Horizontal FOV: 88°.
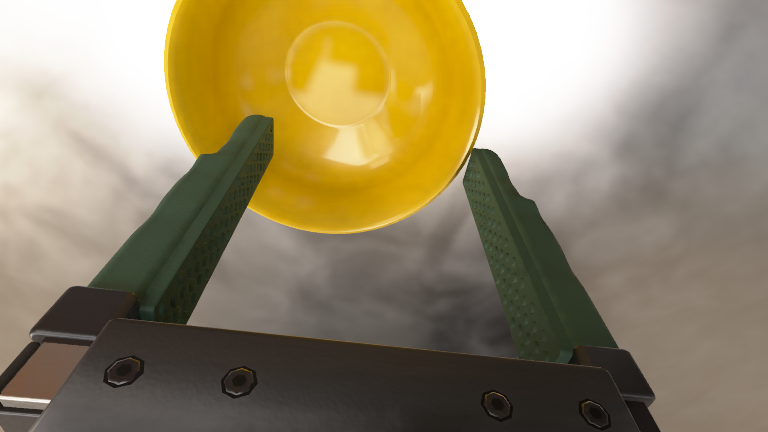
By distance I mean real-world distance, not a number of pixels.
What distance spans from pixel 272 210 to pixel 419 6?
0.346 ft

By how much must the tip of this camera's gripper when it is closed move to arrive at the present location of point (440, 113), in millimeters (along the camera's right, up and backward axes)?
(30, 20, -15)

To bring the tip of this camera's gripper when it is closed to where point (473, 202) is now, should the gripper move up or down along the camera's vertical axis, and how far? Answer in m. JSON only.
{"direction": "down", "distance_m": 0.022}

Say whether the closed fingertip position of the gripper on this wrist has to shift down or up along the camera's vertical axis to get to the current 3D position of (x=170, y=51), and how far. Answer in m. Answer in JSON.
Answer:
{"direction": "up", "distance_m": 0.031}

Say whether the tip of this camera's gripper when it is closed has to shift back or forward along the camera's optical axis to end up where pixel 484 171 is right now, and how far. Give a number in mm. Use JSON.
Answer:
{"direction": "back", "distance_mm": 19}

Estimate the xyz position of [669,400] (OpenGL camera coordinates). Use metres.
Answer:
(0.257, -0.166, -0.360)

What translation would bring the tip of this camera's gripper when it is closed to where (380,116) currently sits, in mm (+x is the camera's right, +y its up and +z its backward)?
(3, 22, -32)

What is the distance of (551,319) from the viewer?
0.295 feet

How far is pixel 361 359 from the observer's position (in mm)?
61

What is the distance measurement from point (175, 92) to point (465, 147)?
113mm

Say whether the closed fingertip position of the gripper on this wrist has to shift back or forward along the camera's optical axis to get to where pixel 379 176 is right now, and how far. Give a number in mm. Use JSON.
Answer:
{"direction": "forward", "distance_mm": 34}

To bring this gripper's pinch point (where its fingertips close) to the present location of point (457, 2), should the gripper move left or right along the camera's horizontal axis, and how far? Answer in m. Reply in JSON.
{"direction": "right", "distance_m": 0.029}

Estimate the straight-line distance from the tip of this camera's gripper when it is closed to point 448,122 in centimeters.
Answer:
3.7

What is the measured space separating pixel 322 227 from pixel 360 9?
9.6 centimetres

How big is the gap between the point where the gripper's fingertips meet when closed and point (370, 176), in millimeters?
37

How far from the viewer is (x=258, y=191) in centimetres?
18.2

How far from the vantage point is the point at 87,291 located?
0.237 ft

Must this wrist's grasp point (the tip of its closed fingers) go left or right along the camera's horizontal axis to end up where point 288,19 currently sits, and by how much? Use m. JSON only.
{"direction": "left", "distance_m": 0.036}

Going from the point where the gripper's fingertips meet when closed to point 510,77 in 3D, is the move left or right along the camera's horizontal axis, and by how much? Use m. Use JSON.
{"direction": "right", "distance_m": 0.067}

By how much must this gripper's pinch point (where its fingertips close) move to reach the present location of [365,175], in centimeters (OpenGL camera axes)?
(-0.5, -0.6, -3.7)
